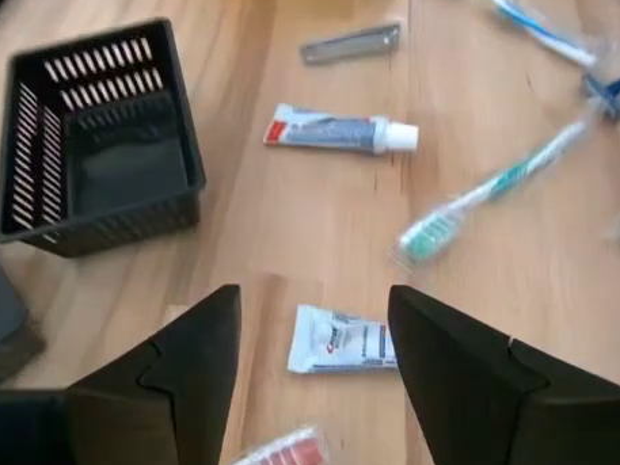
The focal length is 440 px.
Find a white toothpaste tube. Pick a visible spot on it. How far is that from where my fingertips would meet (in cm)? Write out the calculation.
Where the fingertips would meet: at (318, 308), depth ≈ 11.0 cm
White toothpaste tube: at (303, 126), depth ≈ 30.3 cm
Ahead = object depth − fingertip depth = 30.3 − 11.0 = 19.3 cm
Right of the fingertips ≈ 0.8 cm
Down from the fingertips ≈ -9.2 cm
Distance = √(ahead² + right² + down²) = √(19.3² + 0.8² + (-9.2)²) = 21.4 cm
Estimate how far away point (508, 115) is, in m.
0.306
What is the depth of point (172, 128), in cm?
32.1
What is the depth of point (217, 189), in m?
0.293
